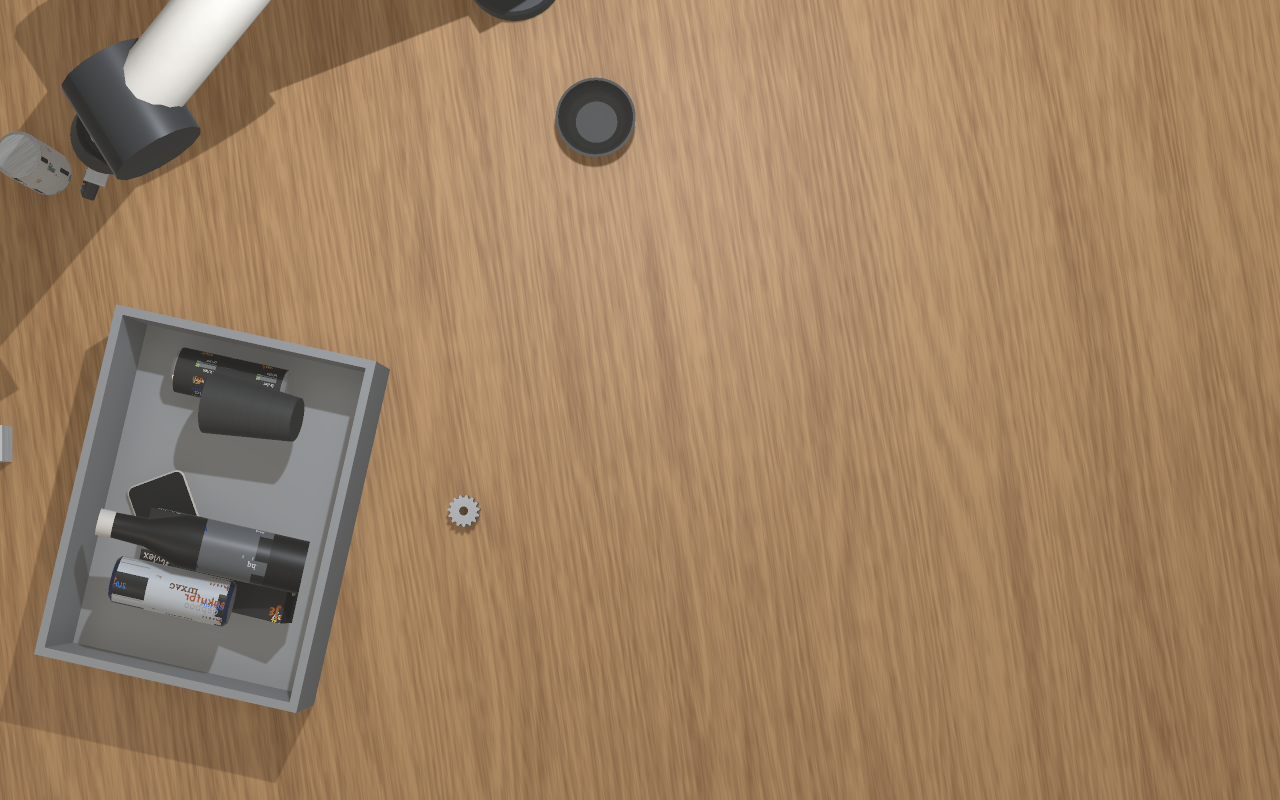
the bowl at (595,117) measured width	0.09 meters
the cup at (248,410) grip opening	0.06 meters
the cup at (248,410) major axis length	0.12 meters
